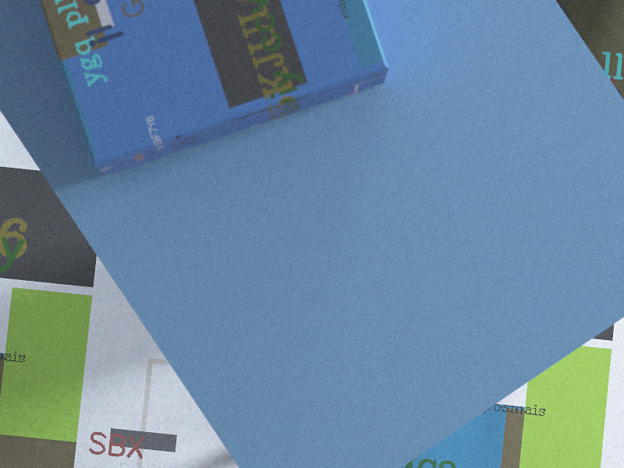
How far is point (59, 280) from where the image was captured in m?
1.18

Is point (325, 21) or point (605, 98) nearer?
point (325, 21)

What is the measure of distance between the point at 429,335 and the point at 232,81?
10.1 cm

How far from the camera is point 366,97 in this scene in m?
0.58

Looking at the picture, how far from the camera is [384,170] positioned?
580mm

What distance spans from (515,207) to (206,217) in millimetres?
95

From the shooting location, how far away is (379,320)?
57.8 cm

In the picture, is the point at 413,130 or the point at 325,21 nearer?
the point at 325,21

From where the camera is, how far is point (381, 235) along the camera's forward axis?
1.899 ft

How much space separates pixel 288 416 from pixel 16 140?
2.125 feet

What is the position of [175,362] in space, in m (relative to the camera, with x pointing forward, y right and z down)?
(0.577, -0.042, 0.039)

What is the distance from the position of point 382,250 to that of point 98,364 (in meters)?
0.63

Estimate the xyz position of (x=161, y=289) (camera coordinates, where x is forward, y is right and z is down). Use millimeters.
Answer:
(578, -46, 17)

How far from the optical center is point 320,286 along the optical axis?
1.897 ft

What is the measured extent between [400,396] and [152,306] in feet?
0.26

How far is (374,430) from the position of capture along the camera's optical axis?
576mm

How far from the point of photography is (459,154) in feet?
1.90

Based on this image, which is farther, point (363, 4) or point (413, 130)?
point (413, 130)

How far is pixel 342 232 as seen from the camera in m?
0.58

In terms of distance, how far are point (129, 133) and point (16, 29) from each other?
6.4 centimetres

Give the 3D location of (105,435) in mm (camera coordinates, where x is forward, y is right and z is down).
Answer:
(1180, -129, 126)
